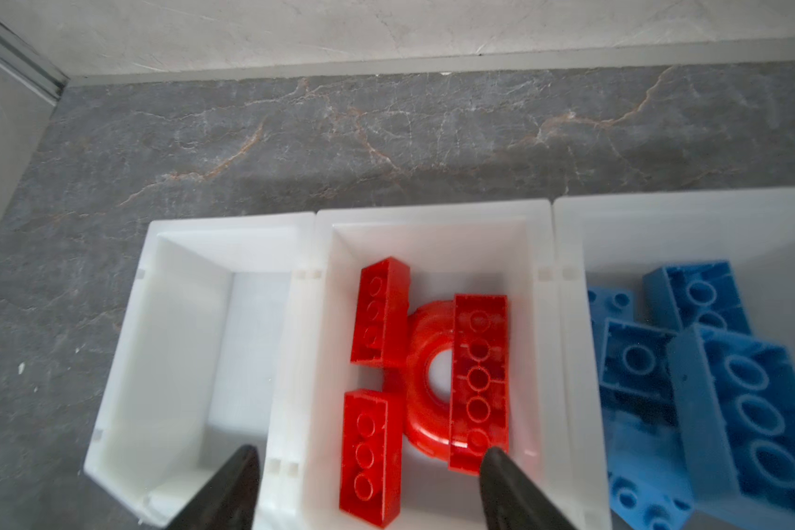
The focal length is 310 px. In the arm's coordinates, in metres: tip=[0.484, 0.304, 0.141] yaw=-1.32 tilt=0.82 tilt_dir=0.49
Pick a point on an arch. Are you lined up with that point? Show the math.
Arch: pixel (428, 412)
Spot straight below the gripper: (411, 425)
Error right in the picture ~ 0.011 m
Error up in the picture ~ 0.006 m
Picture right, in the arm's axes = (cos(yaw), sin(yaw)) = (cos(-1.32), sin(-1.32)) = (0.248, -0.969)
Picture up, in the arm's axes = (-sin(yaw), cos(yaw)) = (0.969, 0.248)
Move = error right * picture right + error up * picture up = 0.011 * (0.248, -0.969) + 0.006 * (0.969, 0.248) = (0.009, -0.009) m
Goal = tip + move = (0.484, 0.304) + (0.009, -0.009) = (0.493, 0.295) m
Distance to move = sqrt(0.009**2 + (-0.009)**2) = 0.013 m
Lined up (within 0.02 m)? 0.013 < 0.02, so yes
